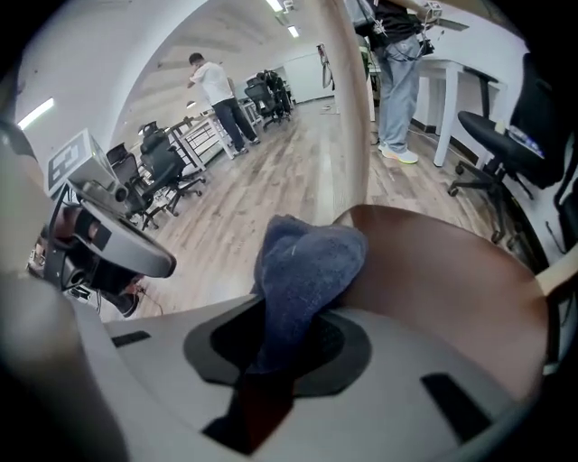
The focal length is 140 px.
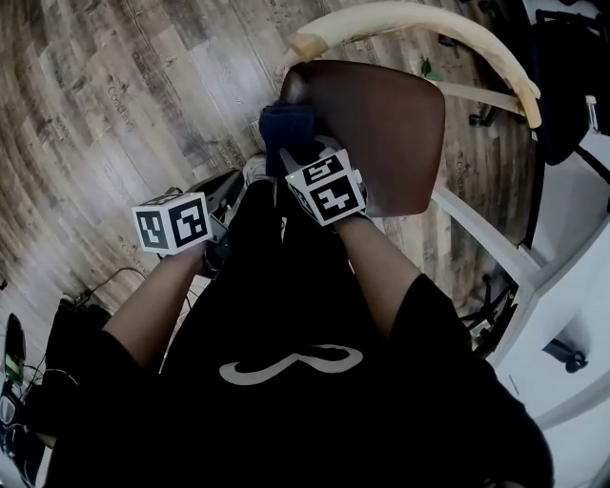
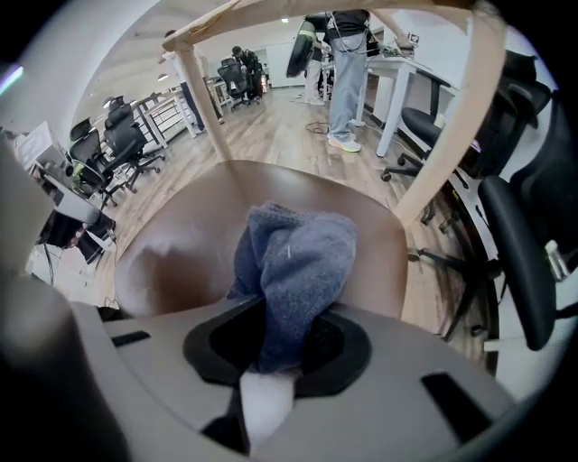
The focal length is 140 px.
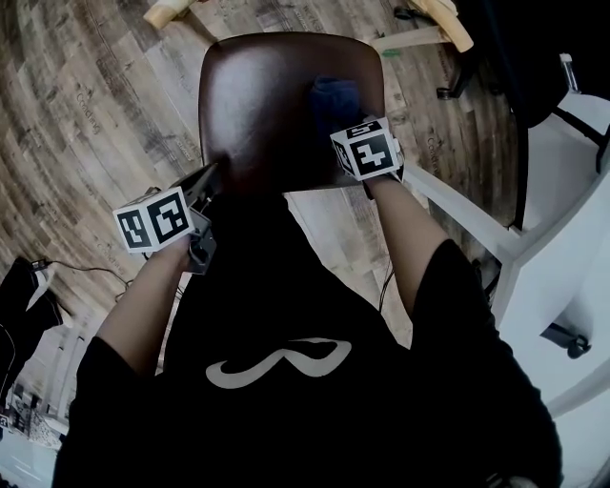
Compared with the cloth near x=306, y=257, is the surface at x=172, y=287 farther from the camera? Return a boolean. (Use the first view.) true
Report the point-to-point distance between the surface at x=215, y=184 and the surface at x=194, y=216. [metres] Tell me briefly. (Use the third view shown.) Around 0.07 metres.
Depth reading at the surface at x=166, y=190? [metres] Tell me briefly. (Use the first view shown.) Depth: 2.21 metres.
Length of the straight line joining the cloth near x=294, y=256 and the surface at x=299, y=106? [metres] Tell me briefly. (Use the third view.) approx 2.94 metres
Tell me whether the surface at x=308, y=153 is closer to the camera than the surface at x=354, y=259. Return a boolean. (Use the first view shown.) false
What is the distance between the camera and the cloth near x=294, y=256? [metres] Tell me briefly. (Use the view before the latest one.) Close to 0.09 metres.
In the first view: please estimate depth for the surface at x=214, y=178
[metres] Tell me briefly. Estimated at 1.70 metres.
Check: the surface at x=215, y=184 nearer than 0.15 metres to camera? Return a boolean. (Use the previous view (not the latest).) false
